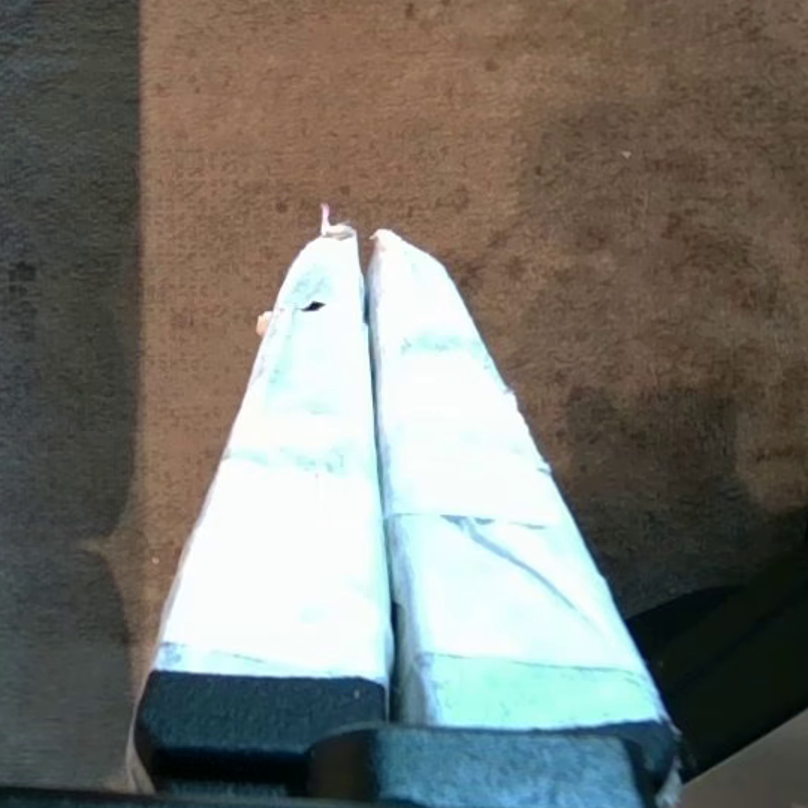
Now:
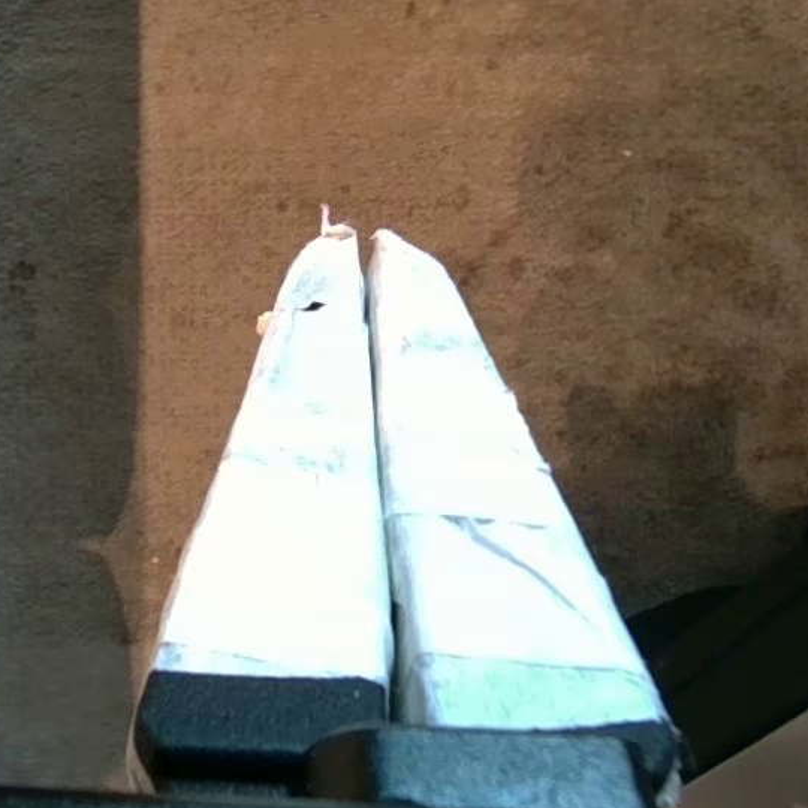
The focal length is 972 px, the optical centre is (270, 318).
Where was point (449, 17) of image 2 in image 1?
[448, 18]
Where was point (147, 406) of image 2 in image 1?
[147, 406]
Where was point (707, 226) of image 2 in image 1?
[706, 227]
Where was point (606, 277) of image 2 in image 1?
[605, 278]
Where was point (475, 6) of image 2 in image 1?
[474, 7]
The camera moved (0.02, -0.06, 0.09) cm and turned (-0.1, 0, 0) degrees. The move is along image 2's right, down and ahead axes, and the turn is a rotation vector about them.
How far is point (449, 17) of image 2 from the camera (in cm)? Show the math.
In image 1: (448, 18)
Lens distortion: small
Without the rotation = (448, 18) rotated by (0.1, 0, 0) degrees = (448, 16)
Disparity in x = 448 − 449 = -1 px, too small to triangulate
Depth by eye ≈ 55.1 cm
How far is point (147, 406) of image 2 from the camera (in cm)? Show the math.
In image 1: (147, 406)
Lens distortion: small
Without the rotation = (147, 406) rotated by (0.1, 0, 0) degrees = (147, 404)
Disparity in y = 404 − 406 = -2 px, too small to triangulate
Depth by eye ≈ 58.9 cm
